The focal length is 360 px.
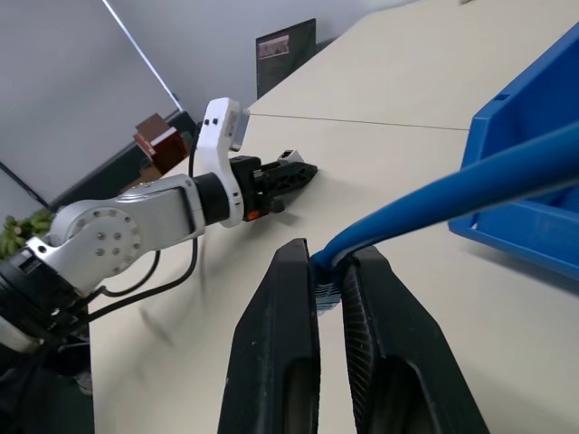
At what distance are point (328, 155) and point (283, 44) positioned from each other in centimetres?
71.9

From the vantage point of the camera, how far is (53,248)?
0.250 metres

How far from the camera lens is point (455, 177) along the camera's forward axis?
0.176 ft

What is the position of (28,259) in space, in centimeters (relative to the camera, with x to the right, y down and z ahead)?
(-18.0, 3.0, 24.9)

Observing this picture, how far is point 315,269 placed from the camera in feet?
0.279

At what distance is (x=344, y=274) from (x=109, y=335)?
1.162 feet

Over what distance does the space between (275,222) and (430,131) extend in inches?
6.92

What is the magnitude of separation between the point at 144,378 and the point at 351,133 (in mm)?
330

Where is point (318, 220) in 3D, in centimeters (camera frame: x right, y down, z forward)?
(3.2, 0.2, 33.3)

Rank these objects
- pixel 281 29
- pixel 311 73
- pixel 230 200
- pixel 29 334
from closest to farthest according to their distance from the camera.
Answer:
pixel 29 334, pixel 230 200, pixel 311 73, pixel 281 29

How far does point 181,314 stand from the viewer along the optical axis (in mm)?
330

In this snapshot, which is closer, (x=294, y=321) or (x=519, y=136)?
(x=294, y=321)

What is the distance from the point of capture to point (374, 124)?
40.9cm

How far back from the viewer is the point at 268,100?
68.8 cm

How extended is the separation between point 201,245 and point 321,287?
1.077 ft

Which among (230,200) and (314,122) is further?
(314,122)

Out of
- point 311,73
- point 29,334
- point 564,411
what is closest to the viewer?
point 564,411

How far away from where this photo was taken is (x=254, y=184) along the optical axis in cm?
34.5

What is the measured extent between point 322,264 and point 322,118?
0.446 meters

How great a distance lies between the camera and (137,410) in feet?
0.904

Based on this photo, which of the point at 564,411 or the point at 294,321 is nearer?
the point at 294,321

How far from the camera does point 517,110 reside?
18.1 cm

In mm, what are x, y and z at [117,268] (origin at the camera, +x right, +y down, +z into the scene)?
(-132, 40, 281)
